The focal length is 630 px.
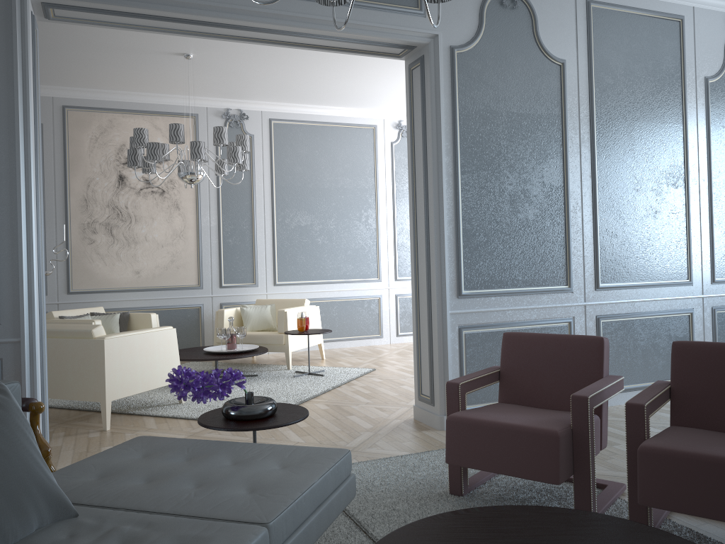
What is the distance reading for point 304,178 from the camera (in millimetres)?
7047

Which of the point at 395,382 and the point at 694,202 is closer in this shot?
the point at 694,202

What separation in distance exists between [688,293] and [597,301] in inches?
31.3

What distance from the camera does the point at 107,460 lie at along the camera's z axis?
6.33ft

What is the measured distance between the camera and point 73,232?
614cm

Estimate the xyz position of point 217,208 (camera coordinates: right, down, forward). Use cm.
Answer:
(-154, -56, 668)

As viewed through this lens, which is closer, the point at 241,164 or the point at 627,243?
the point at 627,243

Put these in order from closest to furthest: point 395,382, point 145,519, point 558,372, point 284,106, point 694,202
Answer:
1. point 145,519
2. point 558,372
3. point 694,202
4. point 395,382
5. point 284,106

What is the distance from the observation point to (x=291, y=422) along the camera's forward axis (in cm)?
224

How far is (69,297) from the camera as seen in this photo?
20.1 ft

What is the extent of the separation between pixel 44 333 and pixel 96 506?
1.69 meters

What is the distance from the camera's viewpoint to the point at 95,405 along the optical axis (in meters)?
4.42

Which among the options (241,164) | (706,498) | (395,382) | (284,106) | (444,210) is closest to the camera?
(706,498)

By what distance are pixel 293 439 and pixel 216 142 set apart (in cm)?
252

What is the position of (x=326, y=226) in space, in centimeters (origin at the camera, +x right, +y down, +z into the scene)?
(-41, -39, 714)

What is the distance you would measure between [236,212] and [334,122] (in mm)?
1549

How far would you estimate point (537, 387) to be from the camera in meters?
2.67

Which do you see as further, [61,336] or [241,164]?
[241,164]

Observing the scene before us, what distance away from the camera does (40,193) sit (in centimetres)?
287

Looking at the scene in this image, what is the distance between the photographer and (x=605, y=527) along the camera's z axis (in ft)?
5.41

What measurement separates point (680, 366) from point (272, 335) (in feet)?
13.1

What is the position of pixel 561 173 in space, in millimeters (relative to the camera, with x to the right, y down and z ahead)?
(1231, -538, 3879)

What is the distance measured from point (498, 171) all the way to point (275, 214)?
12.0 ft
